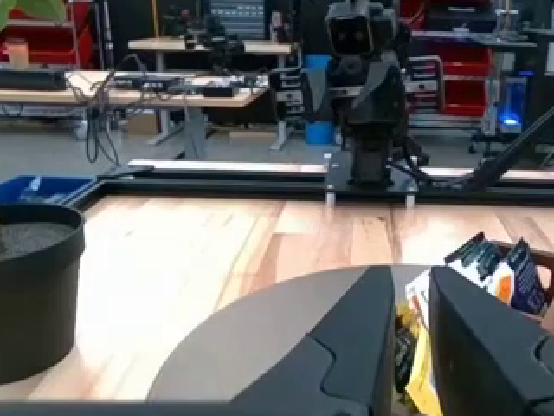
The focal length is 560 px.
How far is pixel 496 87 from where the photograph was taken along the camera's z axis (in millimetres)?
3757

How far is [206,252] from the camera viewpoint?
2.032 feet

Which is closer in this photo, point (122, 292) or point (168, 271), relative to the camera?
point (122, 292)

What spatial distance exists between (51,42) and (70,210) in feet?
13.564

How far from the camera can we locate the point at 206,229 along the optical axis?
2.249 ft

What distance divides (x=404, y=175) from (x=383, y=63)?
0.257 metres

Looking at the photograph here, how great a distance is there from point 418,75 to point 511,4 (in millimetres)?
3995

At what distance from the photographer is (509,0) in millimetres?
3961

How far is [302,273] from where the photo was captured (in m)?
0.565

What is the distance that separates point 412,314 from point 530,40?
396.0cm

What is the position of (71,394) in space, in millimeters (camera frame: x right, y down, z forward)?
(-137, 126, 405)

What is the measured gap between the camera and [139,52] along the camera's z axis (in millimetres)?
3988

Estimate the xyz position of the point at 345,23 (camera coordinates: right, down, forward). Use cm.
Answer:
(7.1, -18.9, 56.7)

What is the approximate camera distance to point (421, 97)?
0.578m

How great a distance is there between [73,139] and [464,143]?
273.5cm

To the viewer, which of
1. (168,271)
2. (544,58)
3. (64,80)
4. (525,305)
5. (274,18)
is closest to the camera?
(525,305)

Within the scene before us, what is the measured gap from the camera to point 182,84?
2.265 meters

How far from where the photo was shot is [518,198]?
2.400 ft

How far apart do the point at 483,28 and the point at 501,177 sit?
363.2cm

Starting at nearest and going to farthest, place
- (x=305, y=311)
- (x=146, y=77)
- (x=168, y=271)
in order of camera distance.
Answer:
(x=305, y=311) < (x=168, y=271) < (x=146, y=77)

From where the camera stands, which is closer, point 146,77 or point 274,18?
point 146,77

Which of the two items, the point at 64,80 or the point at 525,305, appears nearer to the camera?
the point at 525,305

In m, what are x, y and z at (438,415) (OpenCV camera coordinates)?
(0.080, 0.103, 0.270)
